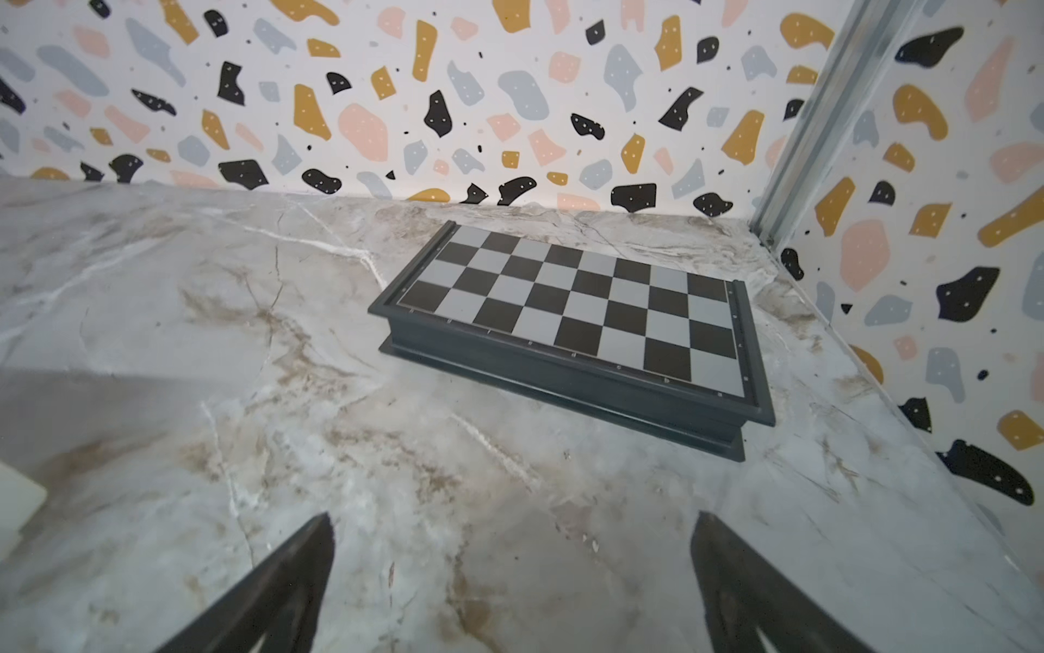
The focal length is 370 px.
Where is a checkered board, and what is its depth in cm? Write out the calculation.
Position in the image: (643, 318)
Endpoints: (426, 264), (736, 342)
Span in pixels = √((736 - 426)² + (342 - 264)²) = 320 px
True span ≈ 22.2 cm
Depth = focal length · true span / span in pixels = 370 · 22.2 / 320 = 25.7 cm
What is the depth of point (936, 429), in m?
0.285
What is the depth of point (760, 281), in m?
0.346
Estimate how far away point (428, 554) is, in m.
0.177
